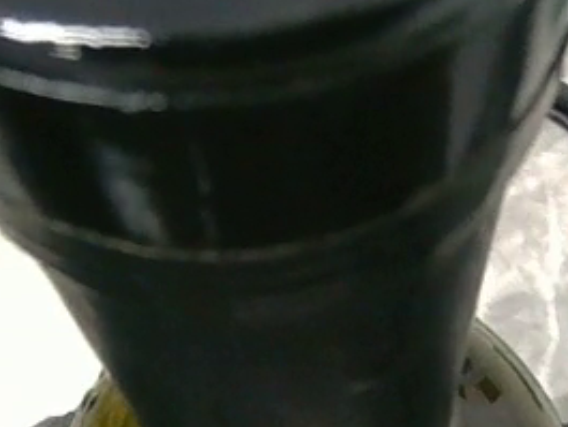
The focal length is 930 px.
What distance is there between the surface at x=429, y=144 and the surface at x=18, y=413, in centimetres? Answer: ~33.4 cm
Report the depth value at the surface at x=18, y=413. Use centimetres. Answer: ~35.7 cm
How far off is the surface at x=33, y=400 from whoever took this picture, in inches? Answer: ~14.1 in
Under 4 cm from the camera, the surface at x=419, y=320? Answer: no
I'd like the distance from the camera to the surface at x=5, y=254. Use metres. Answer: ~0.368 m
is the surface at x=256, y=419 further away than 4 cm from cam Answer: yes
